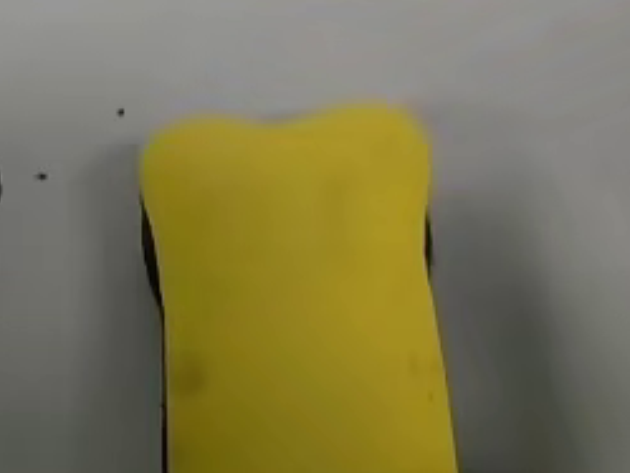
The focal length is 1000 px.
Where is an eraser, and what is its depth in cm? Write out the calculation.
Location: (302, 383)
Edges: (162, 412), (448, 406)
Apparent size = √((448 − 162)² + (412 − 406)²) = 286 px
True size ≈ 3.0 cm
Distance = focal length × true size ÷ apparent size = 1000 × 3.0 ÷ 286 = 10.5 cm
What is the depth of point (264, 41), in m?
0.15
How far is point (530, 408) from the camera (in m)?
0.12
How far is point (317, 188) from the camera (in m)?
0.12
